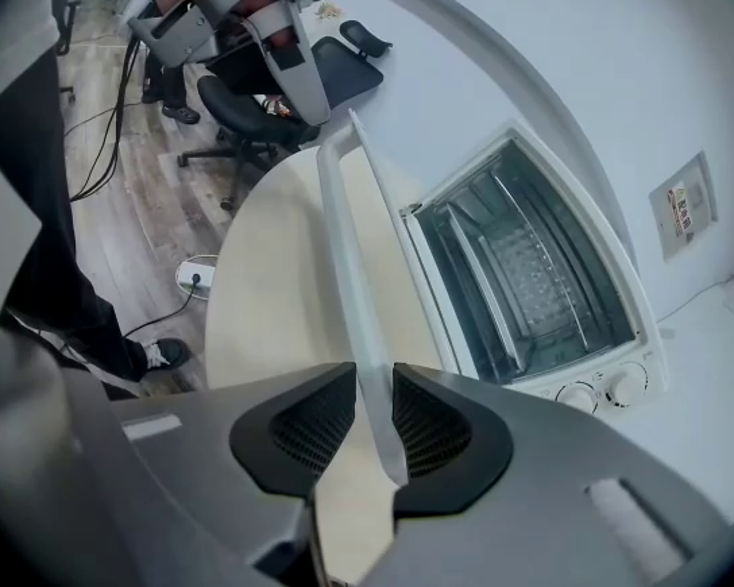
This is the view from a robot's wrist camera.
Operator: I'd like the distance from the camera to the handle at [340, 219]. [centimetres]
Robot: approximately 13.6 centimetres
Operator: I need to know: is the point at [513, 215] over 25 centimetres from the camera? True or false?
Robot: true
Operator: Please compare the point at [227, 200] and the point at [416, 154] and say which is nearer to the camera.
Robot: the point at [227, 200]
Operator: From this vantage point, how far off is the point at [396, 427], in centimetres?
Robot: approximately 10.3 centimetres
